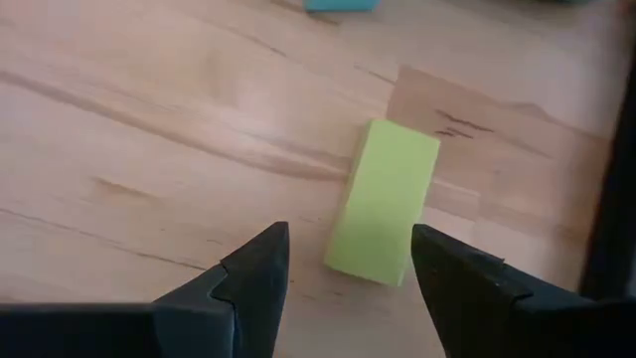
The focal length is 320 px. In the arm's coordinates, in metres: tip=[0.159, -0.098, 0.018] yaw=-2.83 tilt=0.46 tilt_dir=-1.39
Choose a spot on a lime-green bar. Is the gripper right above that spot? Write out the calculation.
Lime-green bar: at (385, 200)
Going straight down, the gripper lands at: (348, 234)
Offset right in the image ≈ 0.013 m
Offset up in the image ≈ 0.012 m
Image right, in the arm's axes = (cos(yaw), sin(yaw)) = (cos(-2.83), sin(-2.83)) = (-0.952, -0.307)
Image up, in the arm's axes = (-sin(yaw), cos(yaw)) = (0.307, -0.952)
Move = offset right · image right + offset up · image up = 0.013 · (-0.952, -0.307) + 0.012 · (0.307, -0.952) = (-0.009, -0.015) m
New position = tip + move = (0.159, -0.098) + (-0.009, -0.015) = (0.150, -0.113) m
Distance to move = √((-0.009)² + (-0.015)²) = 0.017 m
Lined up (within 0.02 m)? 0.017 < 0.02, so yes
